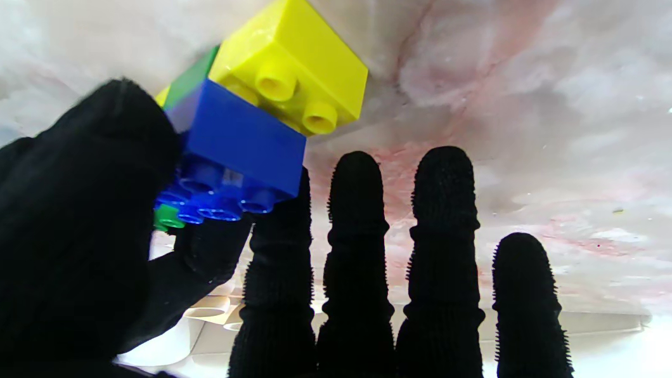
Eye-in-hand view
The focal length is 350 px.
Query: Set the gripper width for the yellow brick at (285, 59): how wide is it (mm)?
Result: 36 mm
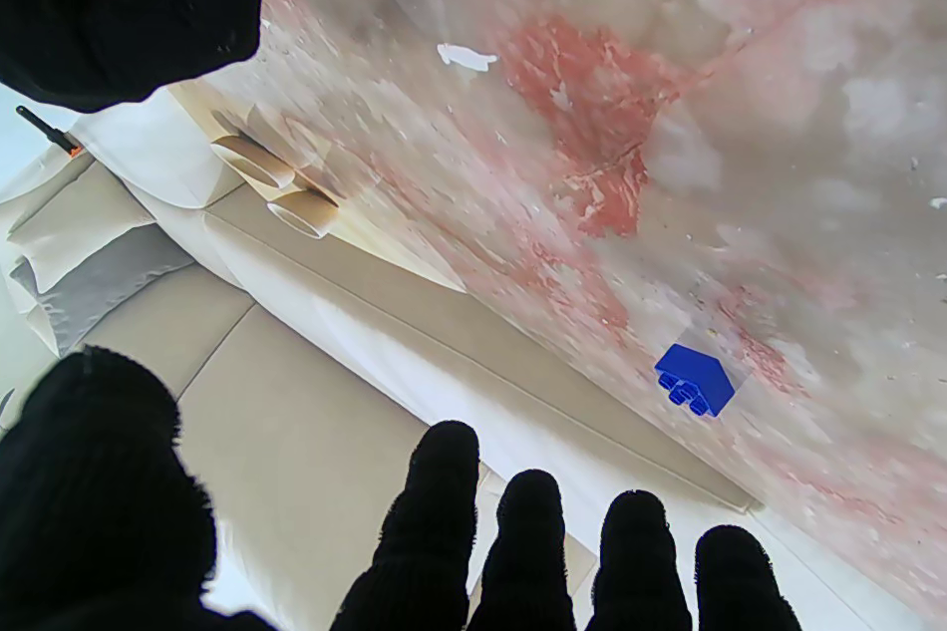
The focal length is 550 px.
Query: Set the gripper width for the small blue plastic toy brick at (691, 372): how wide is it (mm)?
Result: 31 mm
